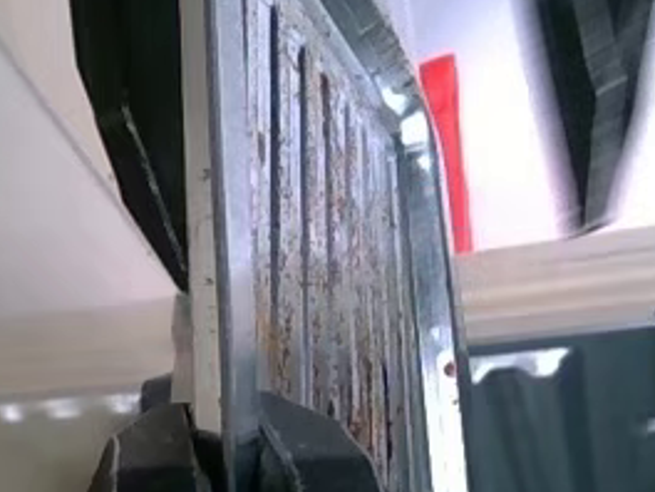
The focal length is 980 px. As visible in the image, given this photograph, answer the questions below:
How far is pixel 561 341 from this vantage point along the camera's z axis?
0.255 meters

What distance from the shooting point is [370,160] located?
0.604ft

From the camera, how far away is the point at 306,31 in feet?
0.507

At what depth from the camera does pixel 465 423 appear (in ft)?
0.671

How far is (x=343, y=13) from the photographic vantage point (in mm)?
169

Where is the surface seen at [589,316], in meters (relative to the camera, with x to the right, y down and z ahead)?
(0.062, 0.018, 0.249)

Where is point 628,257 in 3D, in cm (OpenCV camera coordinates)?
(6.9, 0.3, 24.2)

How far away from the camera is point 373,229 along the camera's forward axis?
0.179 m

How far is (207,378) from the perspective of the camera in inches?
3.13

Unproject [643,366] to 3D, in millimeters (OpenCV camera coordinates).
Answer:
(77, 30, 257)

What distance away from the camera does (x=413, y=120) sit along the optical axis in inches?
8.22

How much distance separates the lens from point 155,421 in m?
0.080
